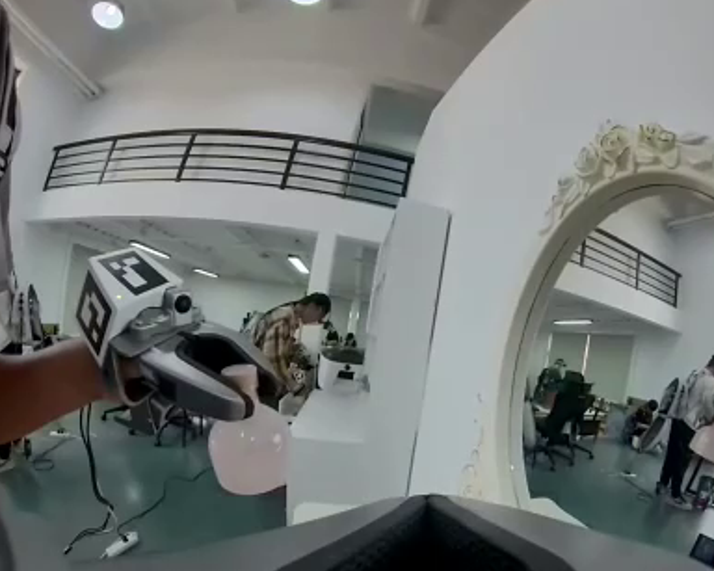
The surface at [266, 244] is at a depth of 4.541 meters.
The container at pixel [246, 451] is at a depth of 0.208 meters.
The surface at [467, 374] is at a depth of 0.745 meters.
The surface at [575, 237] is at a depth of 0.395 meters.
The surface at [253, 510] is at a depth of 1.527 meters.
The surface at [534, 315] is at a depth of 0.471 meters.
